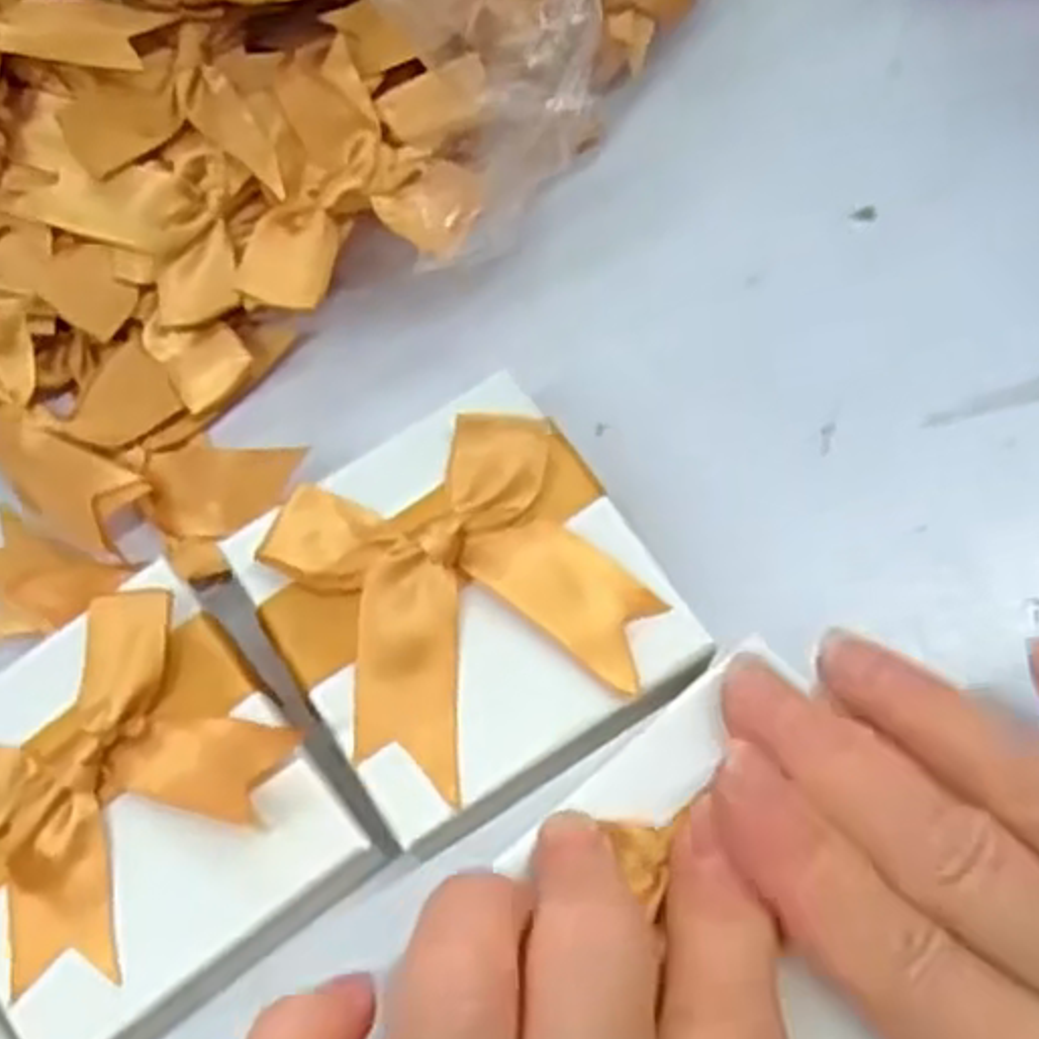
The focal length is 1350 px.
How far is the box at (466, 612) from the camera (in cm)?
26.5
